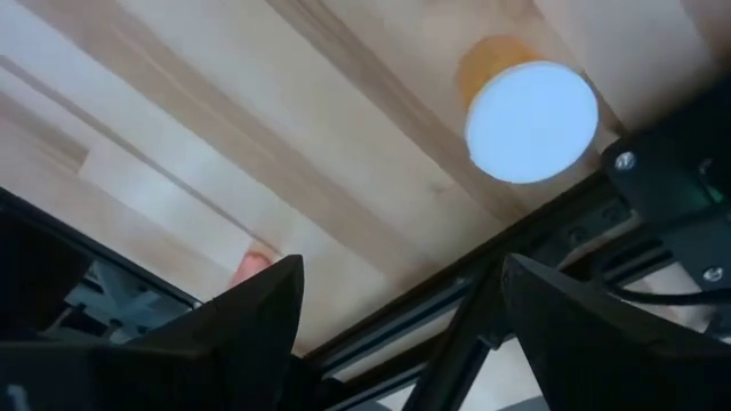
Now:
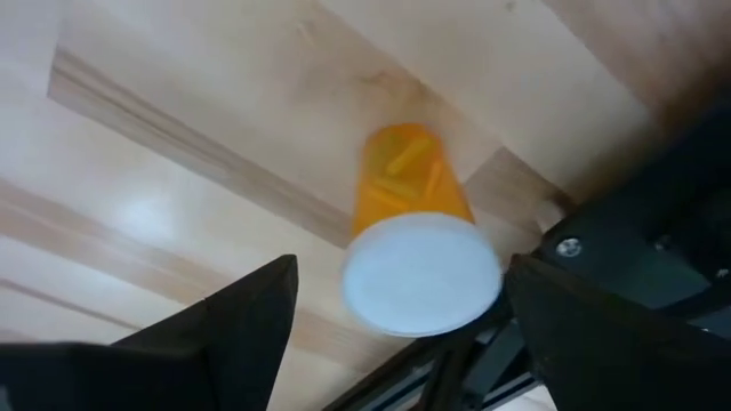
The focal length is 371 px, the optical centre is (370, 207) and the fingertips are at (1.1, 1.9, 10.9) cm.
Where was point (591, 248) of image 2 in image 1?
[642, 164]
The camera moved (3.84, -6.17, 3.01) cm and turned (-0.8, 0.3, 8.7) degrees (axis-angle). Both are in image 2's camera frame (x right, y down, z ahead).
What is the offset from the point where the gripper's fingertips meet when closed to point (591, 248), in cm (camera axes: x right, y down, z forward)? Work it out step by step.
In image 1: (642, 164)
Lens distortion: small
With the camera's turn undone = (642, 164) rotated by (0.8, -0.3, -8.7) degrees = (630, 118)
Disparity in y = 118 - 248 = -130 px
Pixels from centre = 118 - 207 = -89 px
Depth = (focal length × move down - pixels from centre × move ahead) / disparity = (371 × (-6.17) - (-89) × 3.01) / (-130) = (-2289.07 - (-267.89)) / (-130) = -2021.18 / (-130) = 15.5 cm
Right of the camera = (x - centre x) × depth / focal length = (591 - 370) × 15.5 / 371 = 9.2 cm
Down from the camera = (y - centre y) × depth / focal length = (248 - 207) × 15.5 / 371 = 1.7 cm
From the fingertips = (right, down, depth) - fingertips = (9.2, 1.7, 15.5) - (1.1, 1.9, 10.9) = (8.1, -0.2, 4.6) cm
Is that point where the fingertips would close? no
